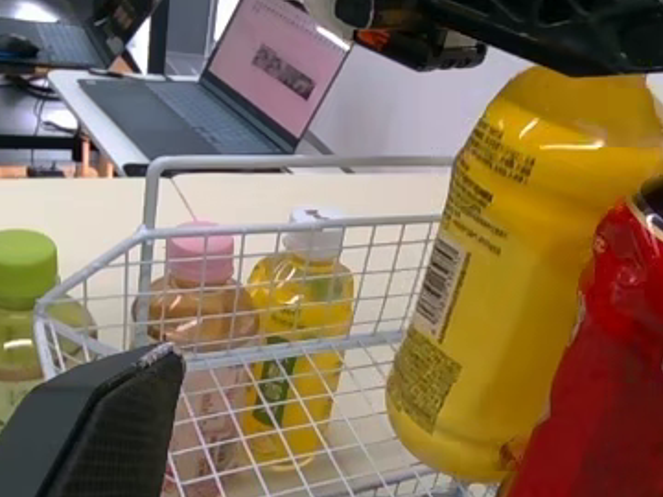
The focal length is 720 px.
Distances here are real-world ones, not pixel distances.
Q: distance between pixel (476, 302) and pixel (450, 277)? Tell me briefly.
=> 12 millimetres
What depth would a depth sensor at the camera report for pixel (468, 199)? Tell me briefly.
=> The depth is 208 millimetres.
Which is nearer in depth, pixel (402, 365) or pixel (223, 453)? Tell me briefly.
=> Should be pixel (402, 365).
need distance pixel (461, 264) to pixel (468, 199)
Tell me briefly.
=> They're about 20 millimetres apart.
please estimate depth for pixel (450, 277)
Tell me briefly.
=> 220 millimetres or so.
